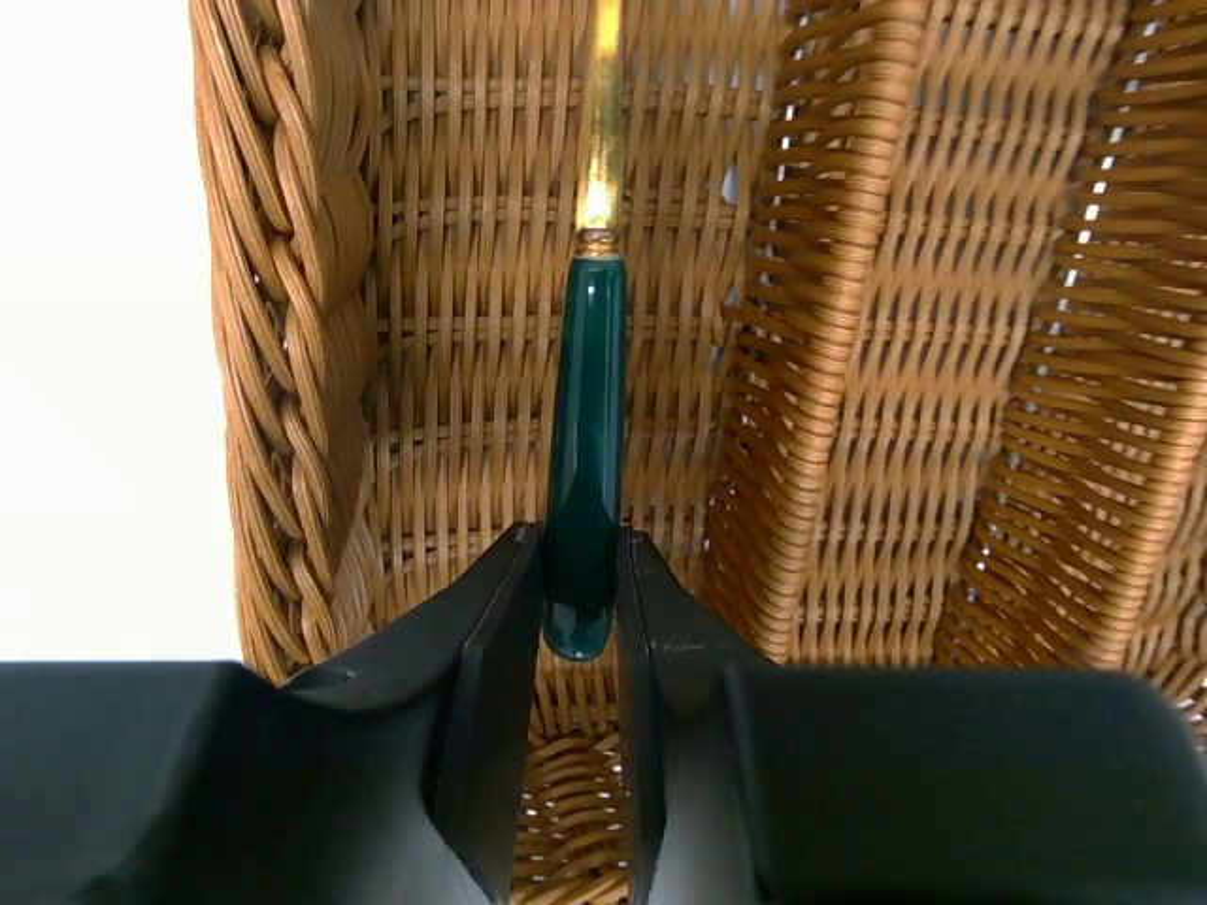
Q: longest dimension the dark green cutlery handle at (589, 428)
(A) 4 centimeters
(B) 8 centimeters
A: (B) 8 centimeters
